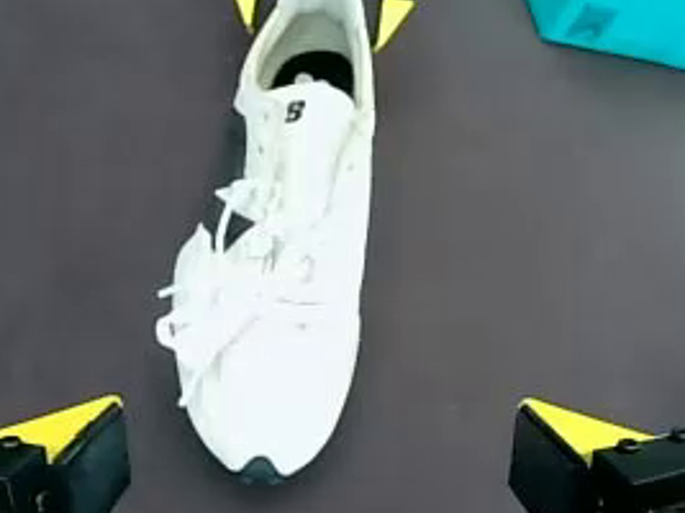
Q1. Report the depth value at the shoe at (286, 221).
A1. It's roughly 27.0 centimeters from the lens.

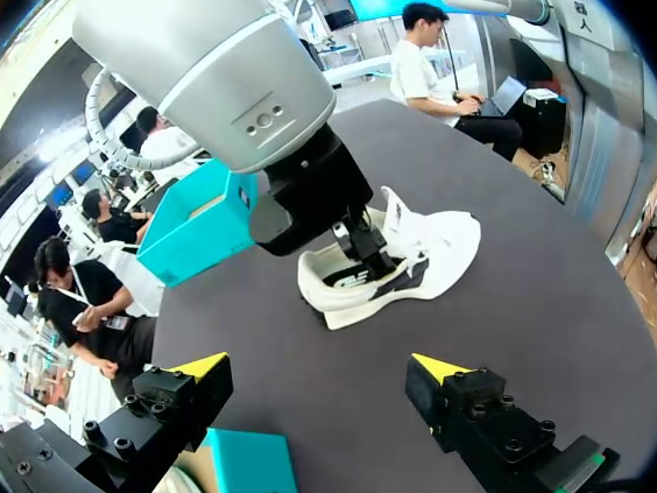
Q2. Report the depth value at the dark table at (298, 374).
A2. It's roughly 32.2 centimeters from the lens.

